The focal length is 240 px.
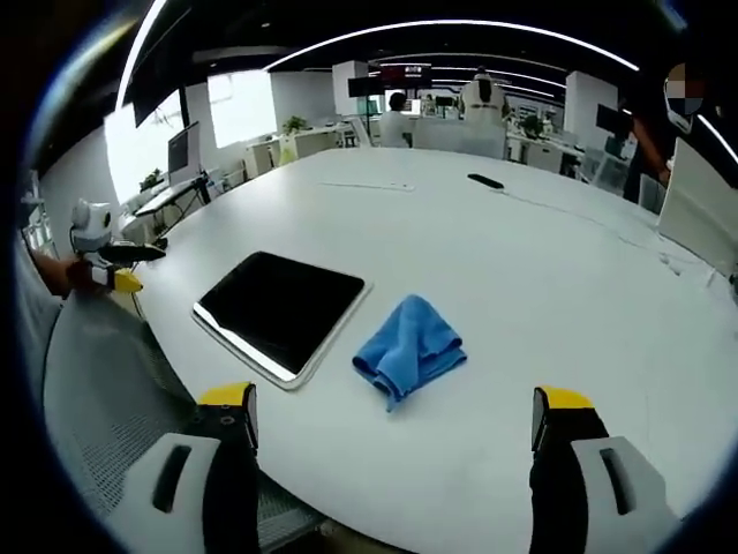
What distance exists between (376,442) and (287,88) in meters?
5.818

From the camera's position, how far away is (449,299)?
0.267m

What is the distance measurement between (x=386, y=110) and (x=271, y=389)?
3.077 meters

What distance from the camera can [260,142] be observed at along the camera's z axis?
3.657 m

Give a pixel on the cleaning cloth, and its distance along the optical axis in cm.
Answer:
[409,349], 19.3 cm

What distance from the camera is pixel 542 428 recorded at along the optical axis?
0.224 ft

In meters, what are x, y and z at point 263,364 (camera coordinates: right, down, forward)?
(-0.117, 0.084, 0.209)

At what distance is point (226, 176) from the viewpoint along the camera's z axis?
3.482 metres

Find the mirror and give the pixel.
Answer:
(280,307)

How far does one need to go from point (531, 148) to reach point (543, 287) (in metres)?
2.995

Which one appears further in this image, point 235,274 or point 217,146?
point 217,146

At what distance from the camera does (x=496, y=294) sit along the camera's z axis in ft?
0.876

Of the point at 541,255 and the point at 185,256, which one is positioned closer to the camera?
the point at 541,255

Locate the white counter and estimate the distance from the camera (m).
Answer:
[552, 264], 0.305 m

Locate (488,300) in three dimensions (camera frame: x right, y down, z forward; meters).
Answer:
(0.124, 0.025, 0.261)

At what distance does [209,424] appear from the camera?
5.9cm

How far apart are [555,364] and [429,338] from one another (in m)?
0.136

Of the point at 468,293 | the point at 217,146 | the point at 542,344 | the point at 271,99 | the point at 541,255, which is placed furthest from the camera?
the point at 271,99

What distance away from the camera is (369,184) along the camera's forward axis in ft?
1.970

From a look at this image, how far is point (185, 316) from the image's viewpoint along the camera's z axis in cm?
26.8
